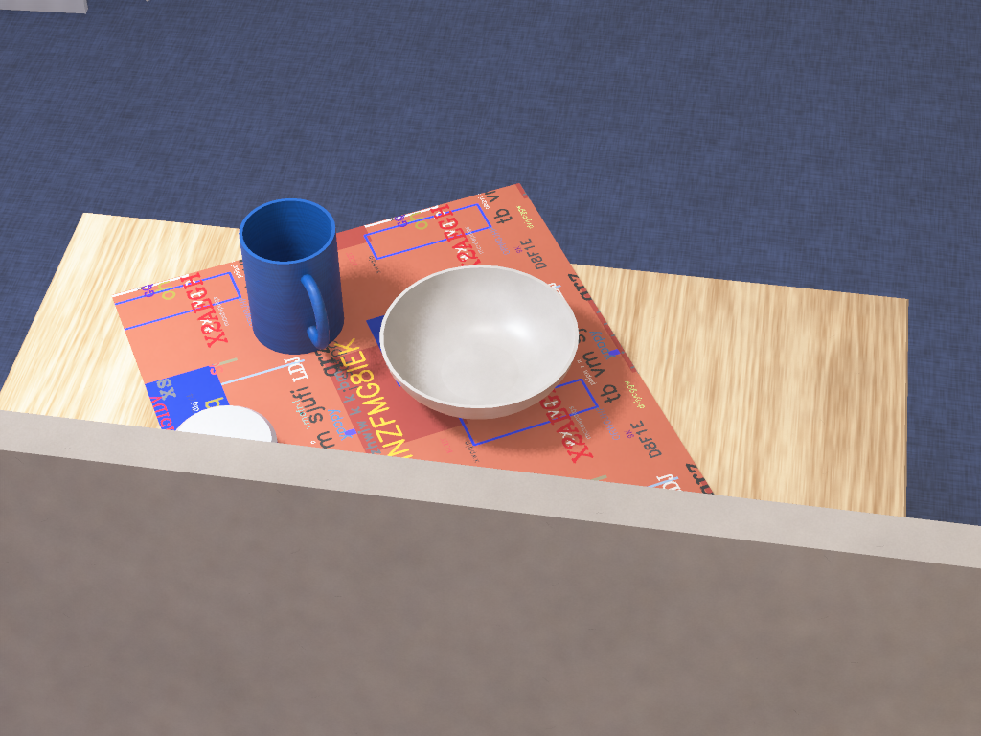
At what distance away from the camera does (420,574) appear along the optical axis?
0.736m

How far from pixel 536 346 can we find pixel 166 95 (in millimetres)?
1456

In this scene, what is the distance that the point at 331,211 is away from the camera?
2.659 metres

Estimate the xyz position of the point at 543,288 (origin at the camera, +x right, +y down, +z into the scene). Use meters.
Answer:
(0.045, -0.067, 1.550)

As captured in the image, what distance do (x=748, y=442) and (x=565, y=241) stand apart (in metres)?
1.148

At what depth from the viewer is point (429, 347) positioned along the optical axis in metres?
1.558

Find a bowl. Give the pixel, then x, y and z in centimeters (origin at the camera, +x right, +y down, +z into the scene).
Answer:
[479,340], at (-0.9, -2.3, 156.8)

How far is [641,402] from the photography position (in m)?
1.524

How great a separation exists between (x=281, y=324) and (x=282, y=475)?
0.838 metres

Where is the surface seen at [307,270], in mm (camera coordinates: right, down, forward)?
(-148, -79, 1499)

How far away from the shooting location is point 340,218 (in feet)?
8.688

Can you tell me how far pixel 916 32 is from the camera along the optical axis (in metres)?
2.936

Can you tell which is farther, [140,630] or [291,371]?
[291,371]

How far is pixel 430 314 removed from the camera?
1.565 metres

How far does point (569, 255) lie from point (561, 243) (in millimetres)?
26

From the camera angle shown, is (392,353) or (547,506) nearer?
(547,506)

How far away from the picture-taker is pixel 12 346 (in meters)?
2.481

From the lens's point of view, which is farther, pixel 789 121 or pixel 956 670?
pixel 789 121
